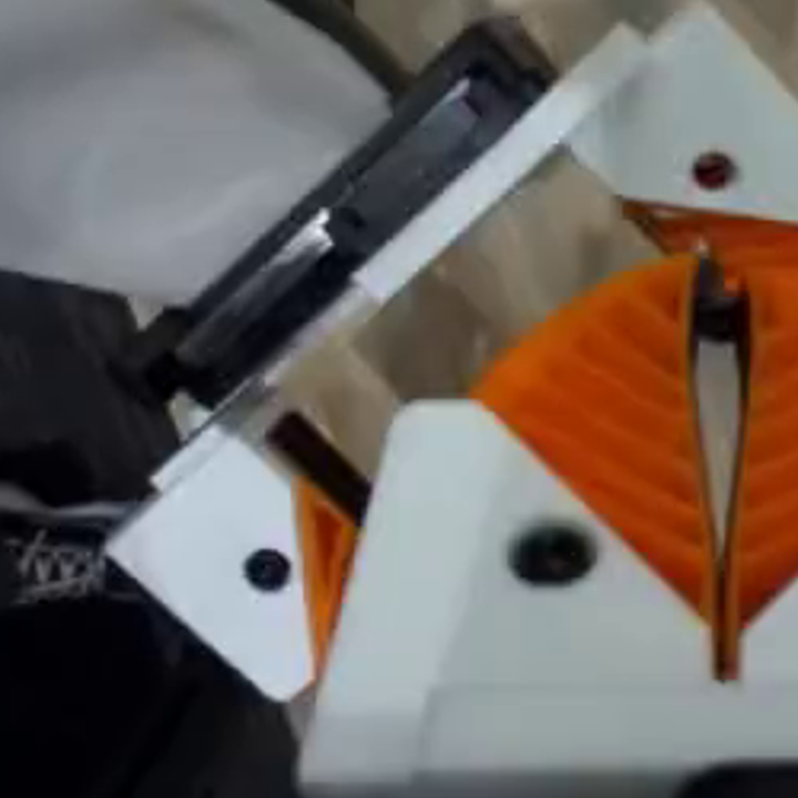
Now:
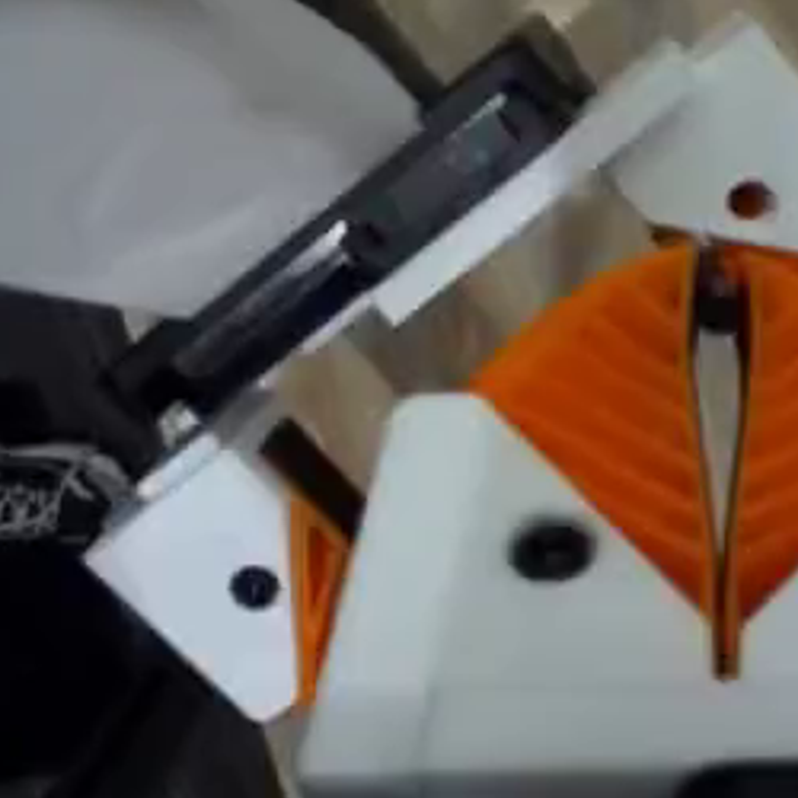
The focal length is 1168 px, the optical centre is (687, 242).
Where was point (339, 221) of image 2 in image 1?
[322, 208]
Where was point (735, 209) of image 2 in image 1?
[701, 180]
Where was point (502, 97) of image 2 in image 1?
[466, 81]
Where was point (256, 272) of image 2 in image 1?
[247, 261]
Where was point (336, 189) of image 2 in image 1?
[316, 177]
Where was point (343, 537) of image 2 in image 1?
[342, 528]
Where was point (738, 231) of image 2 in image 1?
[704, 202]
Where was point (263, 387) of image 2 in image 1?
[268, 383]
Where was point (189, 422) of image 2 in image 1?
[201, 418]
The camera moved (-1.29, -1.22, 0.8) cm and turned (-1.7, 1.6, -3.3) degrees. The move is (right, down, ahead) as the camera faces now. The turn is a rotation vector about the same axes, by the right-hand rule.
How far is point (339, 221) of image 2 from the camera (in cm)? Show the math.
Same point in image 1: (322, 208)
Lens distortion: small
Without the rotation = (322, 208) rotated by (1.7, -1.6, 3.3) degrees = (289, 151)
Shift in y = 151 - 221 = -70 px
Pixels from centre = 151 - 242 = -91 px
Depth = (focal length · move down - pixels from centre · move ahead) / shift = (1168 · (-1.22) - (-91) · 0.8) / (-70) = (-1424.96 - (-72.8)) / (-70) = -1352.16 / (-70) = 19.3 cm
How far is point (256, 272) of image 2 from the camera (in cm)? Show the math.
Same point in image 1: (247, 261)
Lens distortion: small
Without the rotation = (247, 261) rotated by (1.7, -1.6, 3.3) degrees = (210, 200)
Shift in y = 200 - 272 = -72 px
Pixels from centre = 200 - 242 = -42 px
Depth = (focal length · move down - pixels from centre · move ahead) / shift = (1168 · (-1.22) - (-42) · 0.8) / (-72) = (-1424.96 - (-33.6)) / (-72) = -1391.36 / (-72) = 19.3 cm
